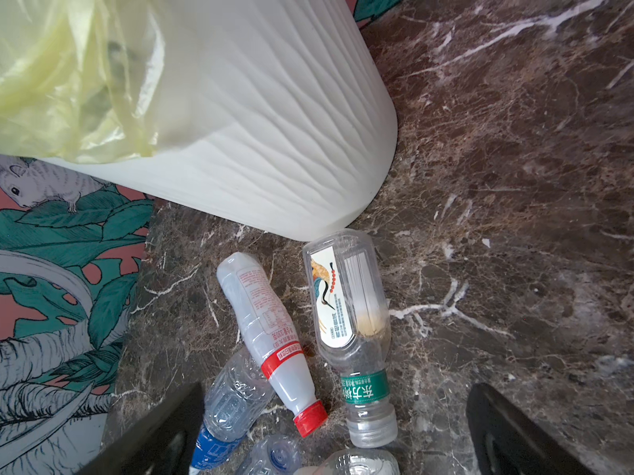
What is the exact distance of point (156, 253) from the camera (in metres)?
0.632

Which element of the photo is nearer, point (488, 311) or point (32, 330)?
point (488, 311)

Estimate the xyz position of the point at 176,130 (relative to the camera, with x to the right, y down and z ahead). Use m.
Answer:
(-0.078, -0.056, 0.156)

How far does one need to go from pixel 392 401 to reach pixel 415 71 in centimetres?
32.9

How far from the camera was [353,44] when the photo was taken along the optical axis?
8.56 inches

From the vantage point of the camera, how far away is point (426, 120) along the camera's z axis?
280 millimetres

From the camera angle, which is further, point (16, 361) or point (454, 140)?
point (16, 361)

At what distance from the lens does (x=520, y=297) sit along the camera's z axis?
0.191m

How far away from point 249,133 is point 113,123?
71mm

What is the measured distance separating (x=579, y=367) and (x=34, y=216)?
883 mm

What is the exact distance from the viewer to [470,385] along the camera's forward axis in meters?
0.196

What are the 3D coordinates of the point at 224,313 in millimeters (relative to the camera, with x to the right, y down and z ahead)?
(-139, 108, 413)

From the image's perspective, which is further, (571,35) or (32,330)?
(32,330)

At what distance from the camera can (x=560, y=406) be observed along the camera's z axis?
6.41 inches

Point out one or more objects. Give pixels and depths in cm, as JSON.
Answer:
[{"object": "crane-labelled bottle", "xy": [335, 296], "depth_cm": 22.0}, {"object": "red-capped bottle", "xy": [268, 337], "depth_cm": 27.5}]

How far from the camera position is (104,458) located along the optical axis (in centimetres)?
6.4

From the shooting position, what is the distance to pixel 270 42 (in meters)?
0.158

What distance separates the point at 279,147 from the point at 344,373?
6.79 inches
